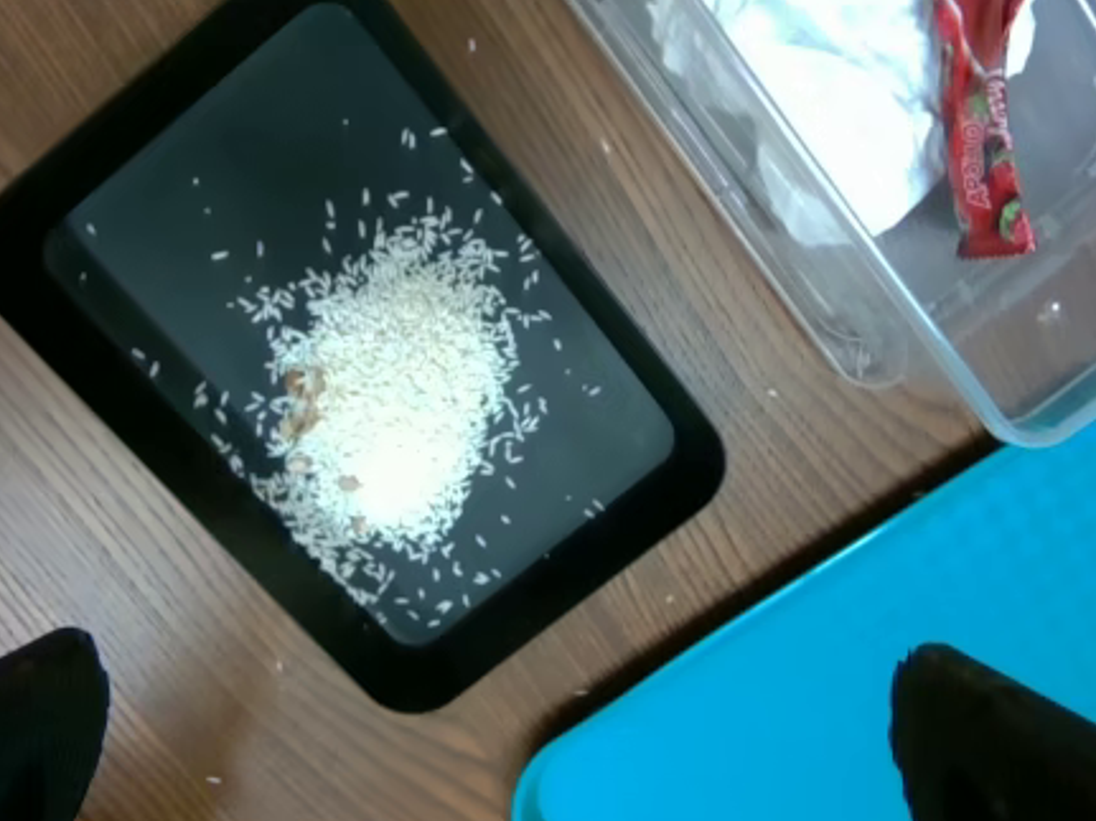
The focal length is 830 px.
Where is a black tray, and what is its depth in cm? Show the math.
Location: (250, 138)
Endpoints: (133, 87), (570, 603)
Size in pixels = sqrt((570 - 133)^2 + (603 - 87)^2) = 676 px
True size ≈ 29.4 cm
Depth = focal length * true size / size in pixels = 830 * 29.4 / 676 = 36.1 cm
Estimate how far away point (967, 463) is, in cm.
40.0
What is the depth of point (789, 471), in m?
0.393
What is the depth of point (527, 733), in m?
0.410
